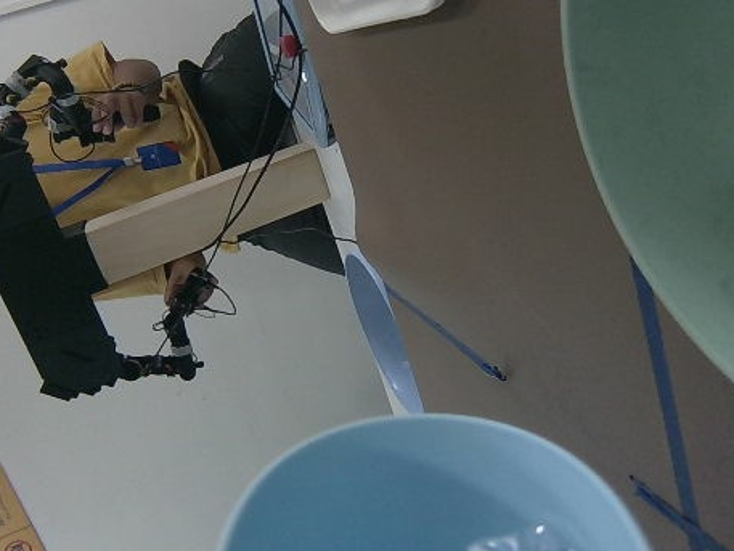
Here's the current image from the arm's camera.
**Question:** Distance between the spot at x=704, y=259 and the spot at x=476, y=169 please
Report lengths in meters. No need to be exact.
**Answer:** Approx. 0.23 meters

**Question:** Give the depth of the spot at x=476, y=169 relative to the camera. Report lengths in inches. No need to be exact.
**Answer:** Approx. 16 inches

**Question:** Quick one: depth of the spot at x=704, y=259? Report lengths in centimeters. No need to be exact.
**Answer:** Approx. 18 centimeters

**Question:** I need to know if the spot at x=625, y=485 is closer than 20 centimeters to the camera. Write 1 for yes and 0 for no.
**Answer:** 0

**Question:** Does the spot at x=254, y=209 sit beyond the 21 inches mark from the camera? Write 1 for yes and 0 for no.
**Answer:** 1

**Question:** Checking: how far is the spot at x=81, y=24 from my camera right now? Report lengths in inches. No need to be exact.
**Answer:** Approx. 89 inches

